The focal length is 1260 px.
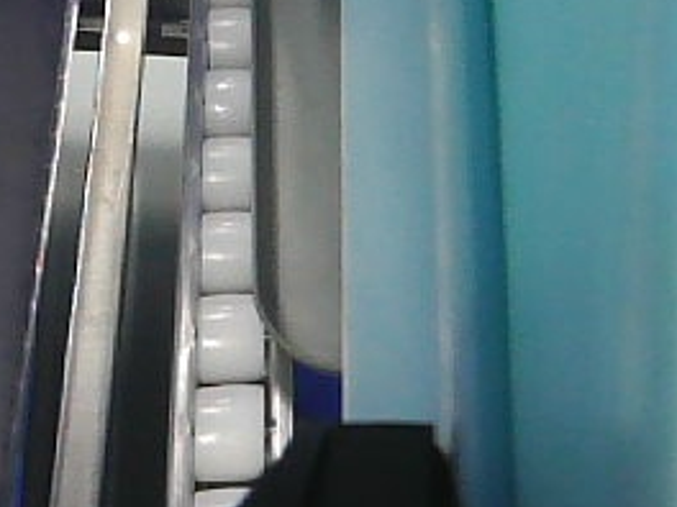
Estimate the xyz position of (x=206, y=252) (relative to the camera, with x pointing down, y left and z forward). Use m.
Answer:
(-0.001, 0.048, 0.473)

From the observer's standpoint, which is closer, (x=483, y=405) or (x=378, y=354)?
(x=483, y=405)

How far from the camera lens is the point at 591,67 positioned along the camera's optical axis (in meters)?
0.089

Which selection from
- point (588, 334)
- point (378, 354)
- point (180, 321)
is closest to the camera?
point (588, 334)

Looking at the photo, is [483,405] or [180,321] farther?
[180,321]

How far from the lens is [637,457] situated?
7.9cm

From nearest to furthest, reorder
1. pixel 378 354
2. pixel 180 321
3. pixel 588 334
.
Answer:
pixel 588 334 < pixel 378 354 < pixel 180 321

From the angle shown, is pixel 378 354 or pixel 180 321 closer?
pixel 378 354

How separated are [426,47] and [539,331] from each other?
0.036 m

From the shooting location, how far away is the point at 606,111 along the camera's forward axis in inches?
3.38

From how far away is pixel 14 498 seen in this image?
1.207 feet

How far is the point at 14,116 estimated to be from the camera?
0.438 meters

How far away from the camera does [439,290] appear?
0.116 m

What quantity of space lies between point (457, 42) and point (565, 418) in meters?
0.042

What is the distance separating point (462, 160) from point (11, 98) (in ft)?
1.155

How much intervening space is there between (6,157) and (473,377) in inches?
13.63

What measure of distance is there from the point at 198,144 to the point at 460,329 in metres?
0.407

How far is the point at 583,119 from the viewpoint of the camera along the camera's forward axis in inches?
3.60

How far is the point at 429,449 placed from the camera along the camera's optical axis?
0.104 m

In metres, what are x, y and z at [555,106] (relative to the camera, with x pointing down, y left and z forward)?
(-0.012, -0.017, 0.098)

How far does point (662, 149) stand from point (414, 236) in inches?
2.52

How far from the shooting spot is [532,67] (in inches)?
4.12

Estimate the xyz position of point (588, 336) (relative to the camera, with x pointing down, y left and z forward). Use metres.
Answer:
(0.006, -0.017, 0.086)
